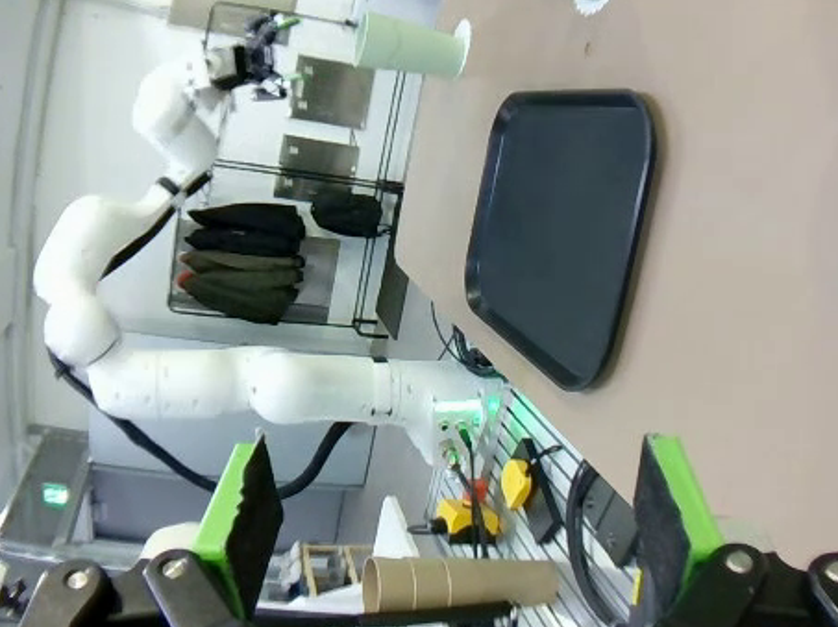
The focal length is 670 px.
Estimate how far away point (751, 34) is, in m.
0.409
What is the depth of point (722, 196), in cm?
43.1
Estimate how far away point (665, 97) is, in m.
0.503
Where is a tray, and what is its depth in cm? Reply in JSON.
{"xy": [570, 154], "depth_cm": 63.9}
